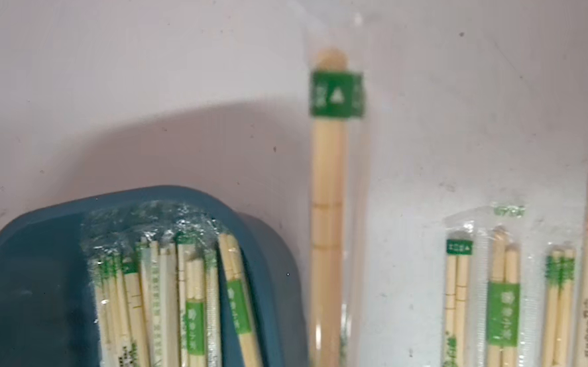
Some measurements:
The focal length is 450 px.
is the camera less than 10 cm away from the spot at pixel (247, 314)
No.

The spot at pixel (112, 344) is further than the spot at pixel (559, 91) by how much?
Approx. 7.3 cm.

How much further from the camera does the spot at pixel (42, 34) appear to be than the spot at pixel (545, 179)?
Approx. 11.5 cm.

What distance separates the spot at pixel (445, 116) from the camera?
Approx. 21.1 cm.

